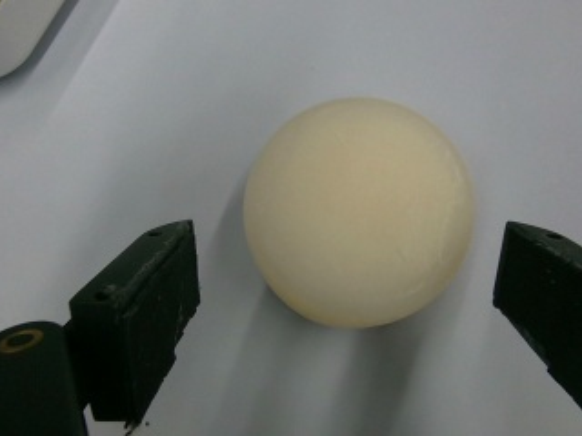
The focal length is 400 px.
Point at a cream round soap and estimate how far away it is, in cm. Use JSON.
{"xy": [359, 198], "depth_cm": 11.0}
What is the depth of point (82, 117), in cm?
15.3
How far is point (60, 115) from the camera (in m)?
0.154
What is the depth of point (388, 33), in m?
0.161
